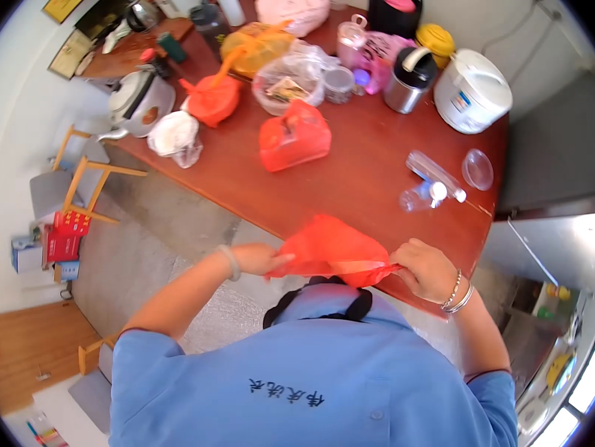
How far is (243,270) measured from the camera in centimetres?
37.2

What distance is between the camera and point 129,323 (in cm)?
24.7

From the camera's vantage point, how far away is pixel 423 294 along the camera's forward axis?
0.283 meters

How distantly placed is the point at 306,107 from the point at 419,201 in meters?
0.383

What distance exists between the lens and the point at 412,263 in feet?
0.953

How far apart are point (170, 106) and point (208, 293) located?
2.278ft

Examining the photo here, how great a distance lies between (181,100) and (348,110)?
0.556 m

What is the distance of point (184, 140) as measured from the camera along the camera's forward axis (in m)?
0.577

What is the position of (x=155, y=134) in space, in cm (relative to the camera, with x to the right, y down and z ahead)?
(-44.4, -27.9, 57.5)

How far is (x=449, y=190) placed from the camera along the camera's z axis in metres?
0.538

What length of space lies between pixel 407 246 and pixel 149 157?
878 millimetres

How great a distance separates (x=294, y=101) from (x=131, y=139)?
0.720 meters

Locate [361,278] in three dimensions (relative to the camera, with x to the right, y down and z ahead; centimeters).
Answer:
(12.1, 10.2, 40.7)

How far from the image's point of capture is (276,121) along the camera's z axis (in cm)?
50.6

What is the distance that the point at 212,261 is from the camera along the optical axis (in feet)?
1.107

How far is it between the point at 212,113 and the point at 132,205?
4.785 ft

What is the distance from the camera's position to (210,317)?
55.13 inches

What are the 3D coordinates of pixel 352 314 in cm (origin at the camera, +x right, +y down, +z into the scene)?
(8.8, 14.6, 33.8)
